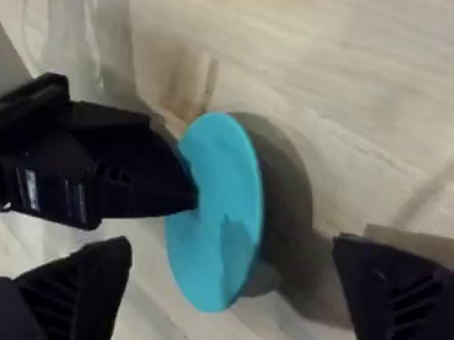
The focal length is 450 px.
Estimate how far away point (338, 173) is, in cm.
22.9
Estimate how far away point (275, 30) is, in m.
0.243
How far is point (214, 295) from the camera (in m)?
0.256
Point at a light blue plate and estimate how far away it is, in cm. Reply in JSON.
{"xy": [214, 233], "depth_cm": 26.1}
